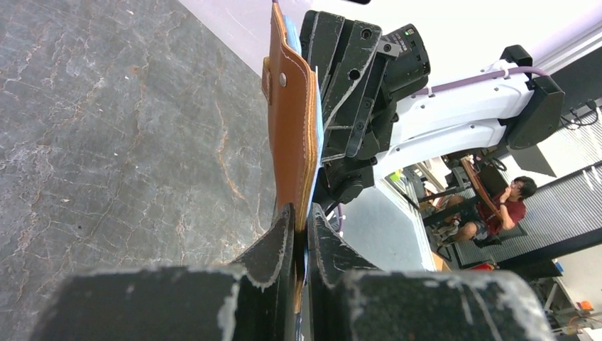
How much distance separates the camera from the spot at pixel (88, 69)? 353 mm
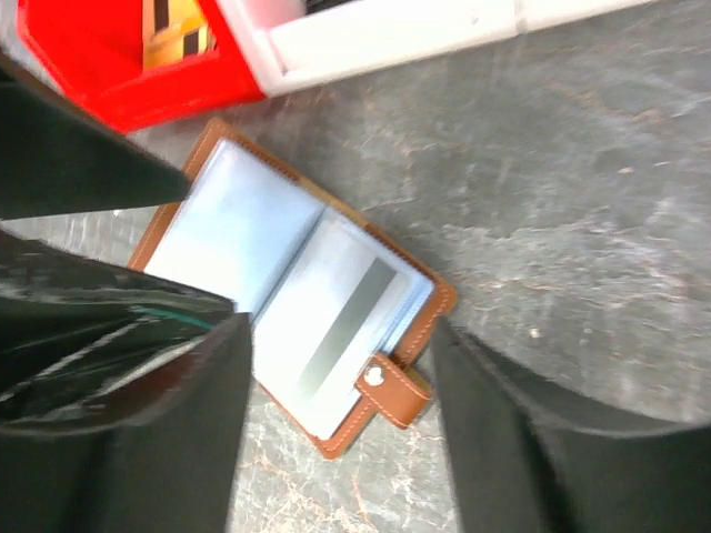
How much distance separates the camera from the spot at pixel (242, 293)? 248 mm
